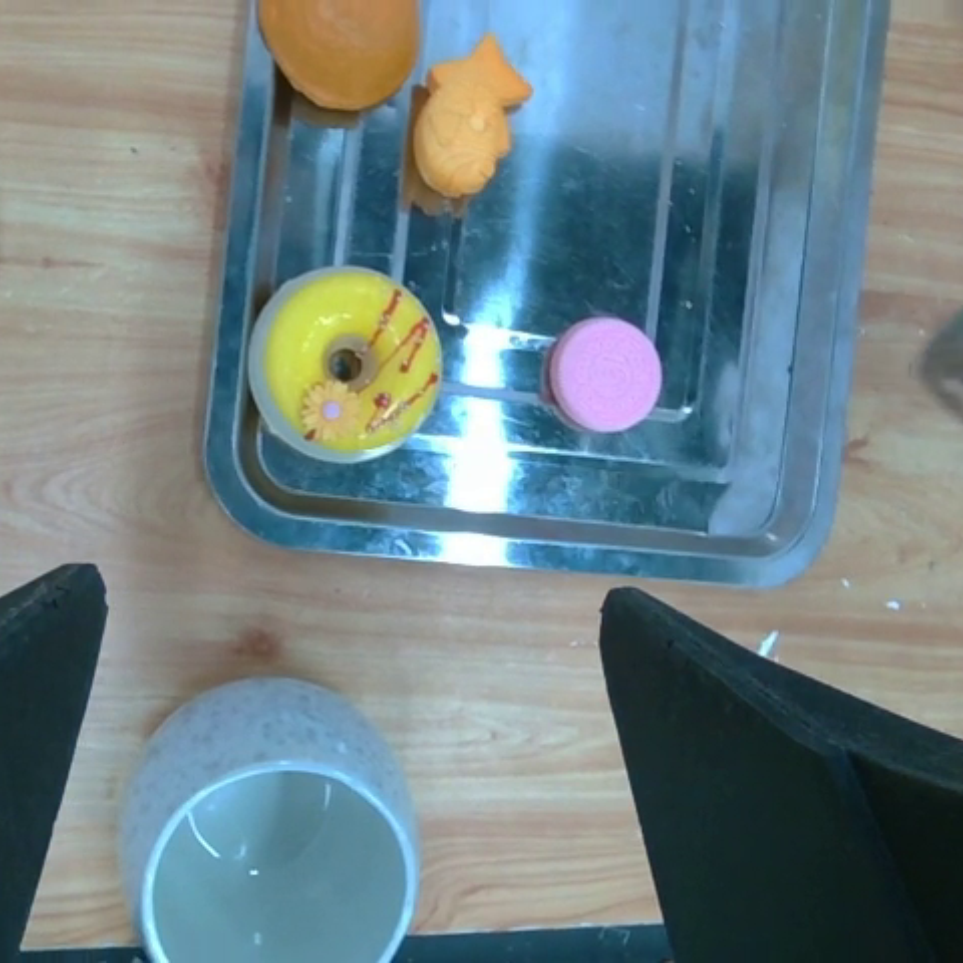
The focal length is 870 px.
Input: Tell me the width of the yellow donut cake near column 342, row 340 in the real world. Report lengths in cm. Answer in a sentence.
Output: The true width of the yellow donut cake near column 342, row 340 is 6.6 cm.
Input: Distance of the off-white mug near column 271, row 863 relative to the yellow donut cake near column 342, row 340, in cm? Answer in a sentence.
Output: The distance from the yellow donut cake near column 342, row 340 to the off-white mug near column 271, row 863 is 19.1 cm.
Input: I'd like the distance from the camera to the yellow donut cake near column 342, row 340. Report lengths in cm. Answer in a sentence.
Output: The yellow donut cake near column 342, row 340 is at a depth of 30.0 cm.
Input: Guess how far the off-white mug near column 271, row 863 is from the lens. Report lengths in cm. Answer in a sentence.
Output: In this image, the depth of the off-white mug near column 271, row 863 is roughly 31.7 cm.
